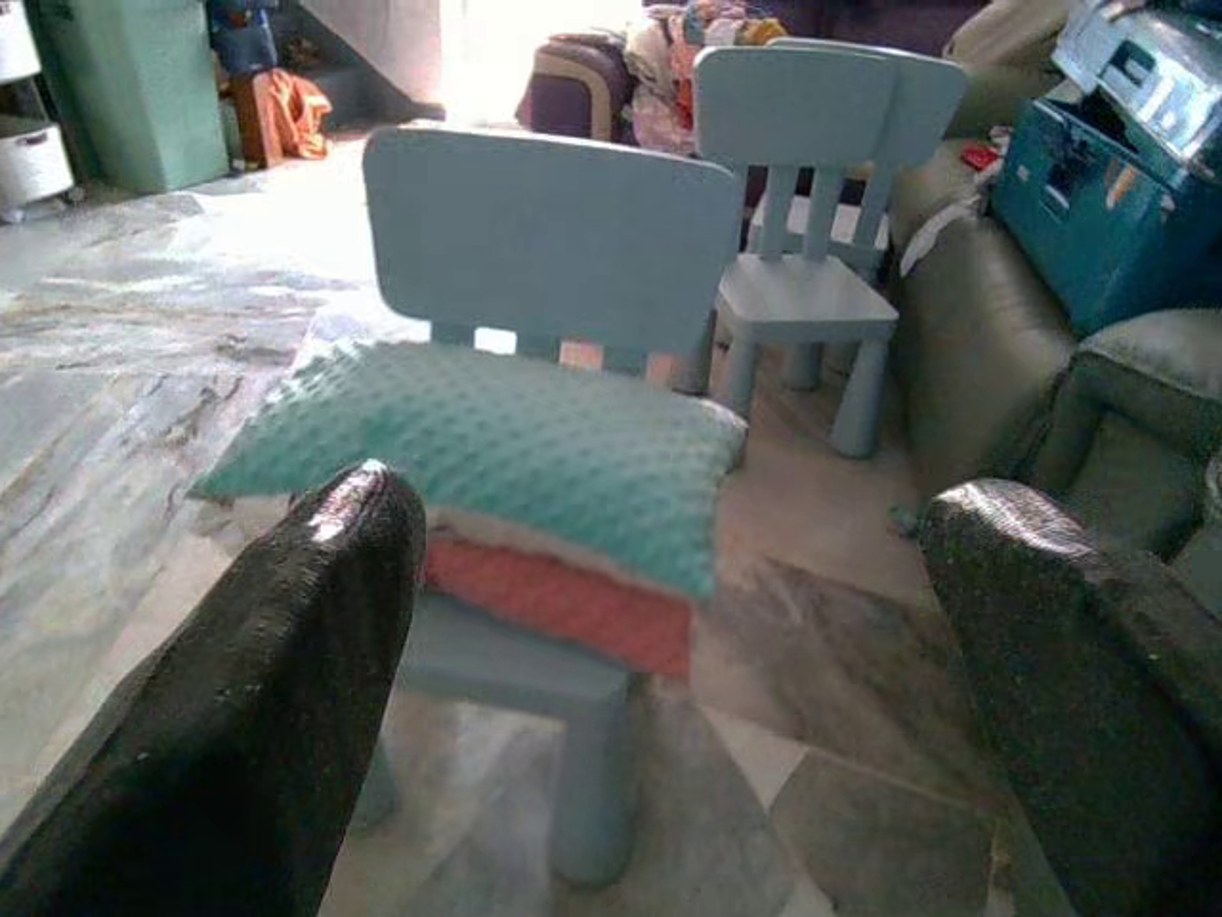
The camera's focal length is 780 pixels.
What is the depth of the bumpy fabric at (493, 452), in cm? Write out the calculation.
Real size: about 41.2 cm
Edges: (265, 406), (715, 498)
Size in pixels = sqrt((715 - 265)^2 + (498 - 406)^2) = 459 px
Distance from the camera = focal length * real size / size in pixels = 780 * 41.2 / 459 = 70.0 cm
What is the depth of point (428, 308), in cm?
83.9
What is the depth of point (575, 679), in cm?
69.1
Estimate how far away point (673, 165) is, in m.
0.751
